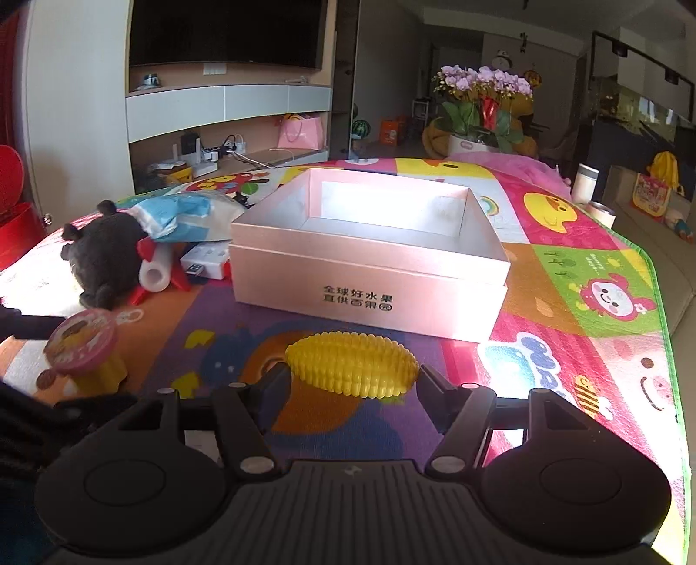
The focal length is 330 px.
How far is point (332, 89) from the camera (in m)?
2.13
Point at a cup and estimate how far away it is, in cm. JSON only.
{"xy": [85, 347], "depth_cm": 13.6}
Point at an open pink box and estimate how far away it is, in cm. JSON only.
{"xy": [370, 300], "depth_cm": 22.3}
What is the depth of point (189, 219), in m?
0.26
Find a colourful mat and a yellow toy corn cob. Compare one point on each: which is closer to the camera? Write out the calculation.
Colourful mat: at (587, 278), depth ≈ 37.2 cm
Yellow toy corn cob: at (353, 365), depth ≈ 11.9 cm
Depths: 11.9 < 37.2
Answer: yellow toy corn cob
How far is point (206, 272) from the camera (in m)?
0.27
